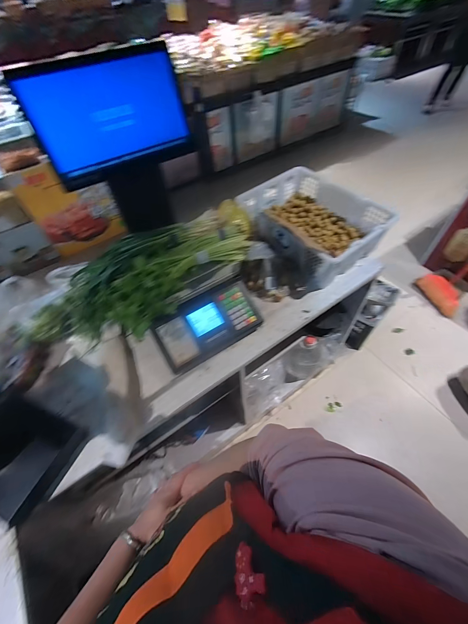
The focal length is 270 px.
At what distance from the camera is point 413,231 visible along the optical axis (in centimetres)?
240.7

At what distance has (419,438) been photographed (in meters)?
1.345

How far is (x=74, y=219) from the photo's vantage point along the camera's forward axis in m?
2.075

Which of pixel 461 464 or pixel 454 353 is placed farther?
pixel 454 353

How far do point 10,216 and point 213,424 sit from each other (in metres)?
1.977

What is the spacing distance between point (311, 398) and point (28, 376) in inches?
49.66

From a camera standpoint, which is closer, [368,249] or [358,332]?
[368,249]

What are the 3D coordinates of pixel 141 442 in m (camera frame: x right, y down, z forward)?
(-0.330, 0.466, 0.957)

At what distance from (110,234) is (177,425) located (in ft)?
6.070

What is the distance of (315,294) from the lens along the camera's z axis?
0.912 m

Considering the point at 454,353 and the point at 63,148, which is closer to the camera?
the point at 63,148

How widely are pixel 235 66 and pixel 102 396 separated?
2716 mm

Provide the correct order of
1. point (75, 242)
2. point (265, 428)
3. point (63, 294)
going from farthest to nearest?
point (75, 242), point (63, 294), point (265, 428)

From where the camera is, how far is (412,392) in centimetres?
142.1

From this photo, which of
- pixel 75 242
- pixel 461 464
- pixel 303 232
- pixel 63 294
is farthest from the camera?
pixel 75 242

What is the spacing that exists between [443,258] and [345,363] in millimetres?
1040

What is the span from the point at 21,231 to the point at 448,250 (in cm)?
296.3

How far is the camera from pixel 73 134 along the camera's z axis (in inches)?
24.80

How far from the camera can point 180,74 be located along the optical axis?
2137mm

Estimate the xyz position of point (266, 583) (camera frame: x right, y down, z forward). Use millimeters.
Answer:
(21, 179, 177)

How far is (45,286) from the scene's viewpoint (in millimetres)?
881

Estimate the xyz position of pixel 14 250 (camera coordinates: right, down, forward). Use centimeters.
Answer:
(-164.5, -46.2, 200.5)

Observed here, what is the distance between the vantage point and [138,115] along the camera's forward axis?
0.677 metres
